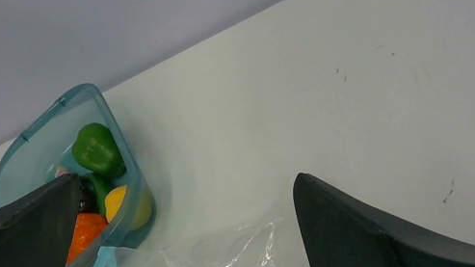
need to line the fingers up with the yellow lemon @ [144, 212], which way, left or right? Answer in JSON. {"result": "left"}
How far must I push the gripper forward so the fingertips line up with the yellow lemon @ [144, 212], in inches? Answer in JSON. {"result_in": 6.2}
